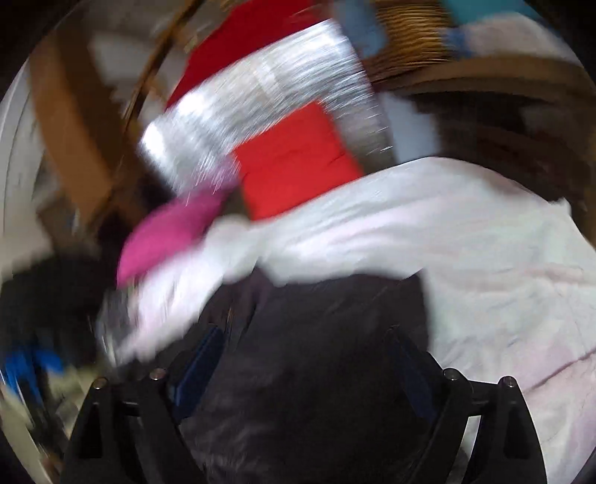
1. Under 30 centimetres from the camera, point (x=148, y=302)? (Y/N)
N
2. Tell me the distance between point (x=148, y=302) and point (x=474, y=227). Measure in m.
0.833 metres
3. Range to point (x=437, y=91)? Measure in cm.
40.9 centimetres
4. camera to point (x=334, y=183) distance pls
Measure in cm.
65.7 centimetres
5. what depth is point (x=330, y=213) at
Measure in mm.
488 millimetres
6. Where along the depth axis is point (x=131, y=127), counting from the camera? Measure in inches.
29.6 inches
